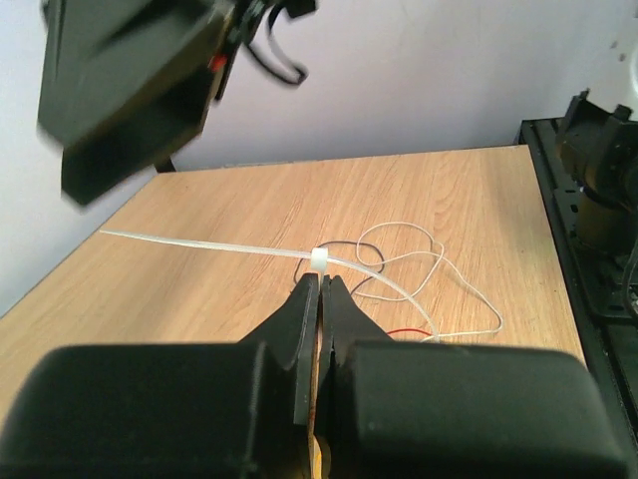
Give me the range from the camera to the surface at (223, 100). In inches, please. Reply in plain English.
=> The surface at (223, 100) lies at roughly 29.7 in from the camera.
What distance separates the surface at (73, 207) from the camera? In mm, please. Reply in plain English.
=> The camera sees the surface at (73, 207) at a depth of 690 mm.
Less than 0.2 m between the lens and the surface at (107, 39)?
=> yes
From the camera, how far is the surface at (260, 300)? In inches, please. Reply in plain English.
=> The surface at (260, 300) has a depth from the camera of 17.8 in.
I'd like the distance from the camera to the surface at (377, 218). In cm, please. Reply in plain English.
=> The distance between the lens and the surface at (377, 218) is 52.6 cm.
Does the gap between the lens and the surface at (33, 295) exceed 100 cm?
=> no
